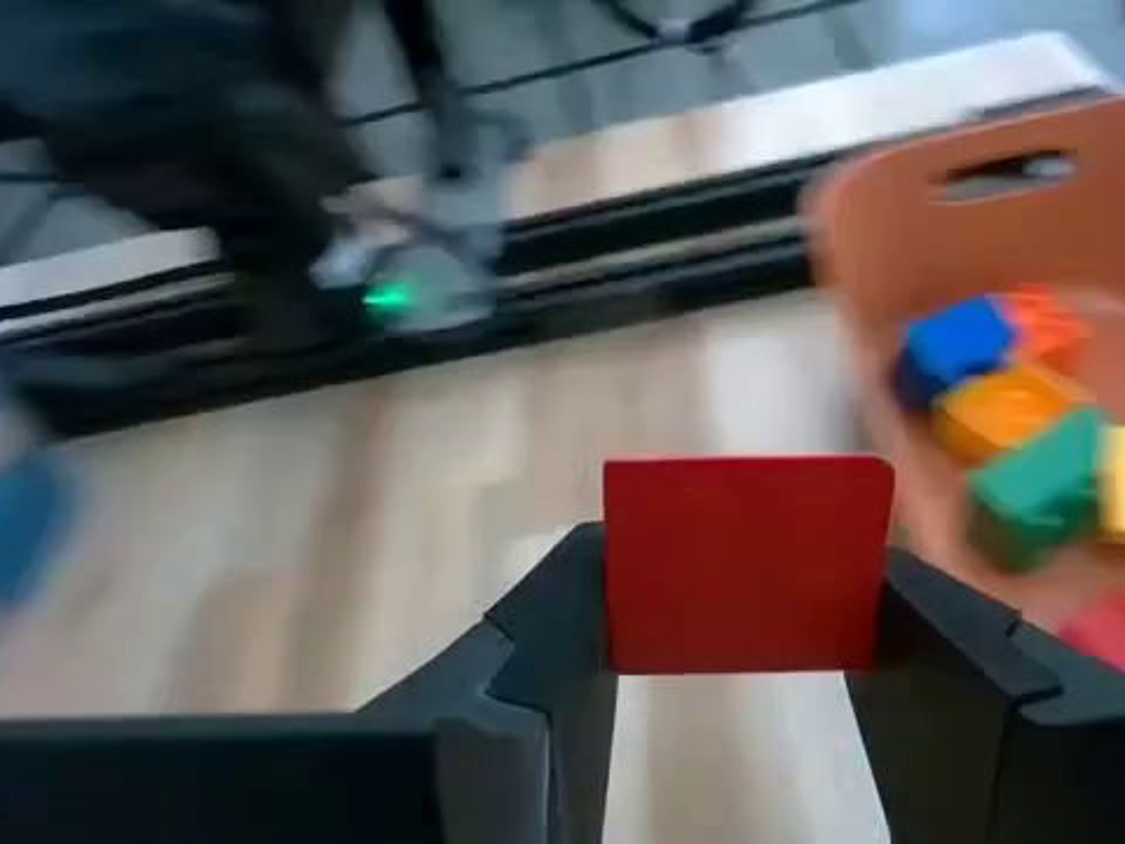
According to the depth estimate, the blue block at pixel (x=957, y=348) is 248 millimetres from the camera.
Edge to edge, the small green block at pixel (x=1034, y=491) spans 42 millimetres.
